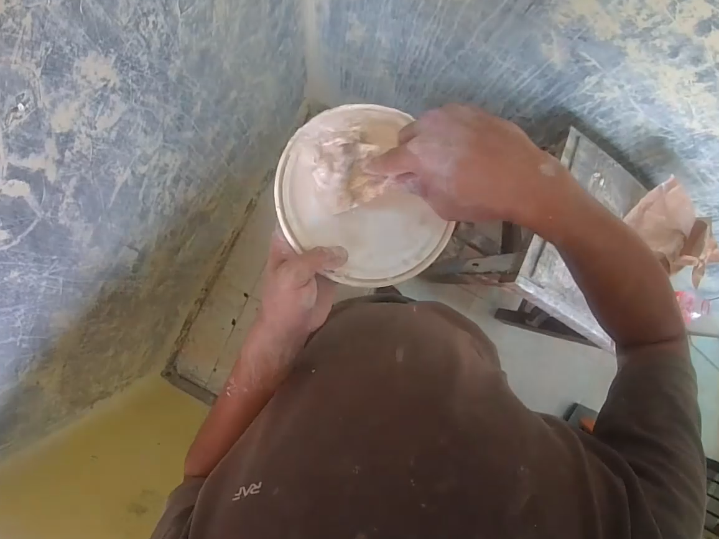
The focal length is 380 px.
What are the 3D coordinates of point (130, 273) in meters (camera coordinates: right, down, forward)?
(-0.485, 0.012, 0.713)

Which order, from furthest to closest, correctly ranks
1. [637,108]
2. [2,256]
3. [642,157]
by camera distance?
[642,157] → [637,108] → [2,256]

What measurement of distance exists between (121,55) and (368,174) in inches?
14.01

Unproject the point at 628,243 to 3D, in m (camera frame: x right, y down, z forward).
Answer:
(0.212, -0.018, 0.245)

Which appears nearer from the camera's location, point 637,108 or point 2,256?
point 2,256

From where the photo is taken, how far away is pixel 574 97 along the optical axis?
0.733 metres

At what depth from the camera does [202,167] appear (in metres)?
0.802

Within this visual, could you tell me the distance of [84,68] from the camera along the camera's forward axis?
1.018 feet

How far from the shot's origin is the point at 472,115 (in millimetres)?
258

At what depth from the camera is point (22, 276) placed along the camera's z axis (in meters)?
0.366

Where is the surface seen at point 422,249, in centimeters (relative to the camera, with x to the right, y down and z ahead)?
(6.2, -1.9, 37.6)

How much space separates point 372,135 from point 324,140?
4.8 cm

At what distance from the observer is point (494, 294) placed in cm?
155.9

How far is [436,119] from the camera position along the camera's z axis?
25.4 cm

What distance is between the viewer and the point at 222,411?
36.5 centimetres

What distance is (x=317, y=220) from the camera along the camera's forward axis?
0.360 m

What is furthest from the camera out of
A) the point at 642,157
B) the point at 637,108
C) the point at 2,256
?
the point at 642,157

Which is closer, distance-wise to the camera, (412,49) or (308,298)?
(308,298)

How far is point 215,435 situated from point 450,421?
248mm

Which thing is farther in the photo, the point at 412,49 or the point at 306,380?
the point at 412,49

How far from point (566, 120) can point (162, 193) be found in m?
0.985

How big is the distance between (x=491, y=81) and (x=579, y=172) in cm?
32.6

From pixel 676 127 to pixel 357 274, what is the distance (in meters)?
0.820
